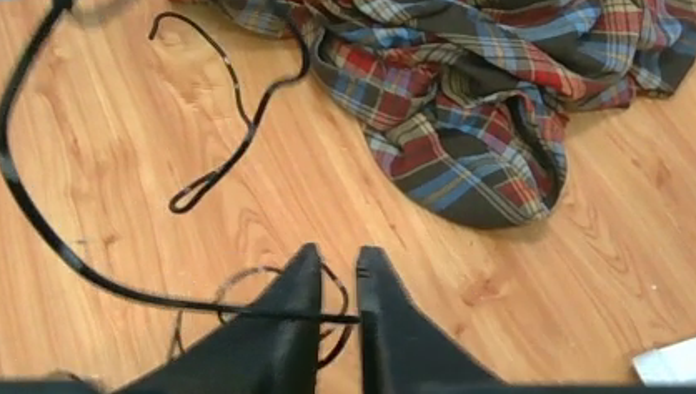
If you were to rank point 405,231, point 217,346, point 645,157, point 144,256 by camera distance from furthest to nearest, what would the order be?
point 645,157 > point 405,231 > point 144,256 > point 217,346

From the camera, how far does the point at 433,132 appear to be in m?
0.47

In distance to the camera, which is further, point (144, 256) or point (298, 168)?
point (298, 168)

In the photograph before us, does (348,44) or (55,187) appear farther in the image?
(348,44)

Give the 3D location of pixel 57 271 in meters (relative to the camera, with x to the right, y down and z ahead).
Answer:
(-0.160, 0.041, 0.401)

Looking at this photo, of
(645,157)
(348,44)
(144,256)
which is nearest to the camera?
(144,256)

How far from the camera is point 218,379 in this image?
8.1 centimetres

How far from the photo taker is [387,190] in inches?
18.42

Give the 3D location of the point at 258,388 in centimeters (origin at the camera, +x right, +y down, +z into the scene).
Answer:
(-0.9, 2.0, 7.6)

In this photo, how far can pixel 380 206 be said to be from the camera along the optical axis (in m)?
0.46

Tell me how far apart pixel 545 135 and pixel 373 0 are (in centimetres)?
14.7

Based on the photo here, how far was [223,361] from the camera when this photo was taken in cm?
8.7

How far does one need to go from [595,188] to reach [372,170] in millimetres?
160

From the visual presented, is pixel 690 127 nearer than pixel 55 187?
No

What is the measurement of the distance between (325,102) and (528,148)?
14.4 cm

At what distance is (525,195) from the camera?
17.55 inches

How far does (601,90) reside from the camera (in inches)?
19.94

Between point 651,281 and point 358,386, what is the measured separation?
1.417 ft

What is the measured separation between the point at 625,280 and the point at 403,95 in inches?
7.37

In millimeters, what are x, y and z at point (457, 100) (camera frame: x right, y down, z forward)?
(74, -65, 477)

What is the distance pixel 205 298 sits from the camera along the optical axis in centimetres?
40.5

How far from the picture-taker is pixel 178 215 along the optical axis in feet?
1.42

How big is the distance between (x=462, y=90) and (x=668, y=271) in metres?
0.18
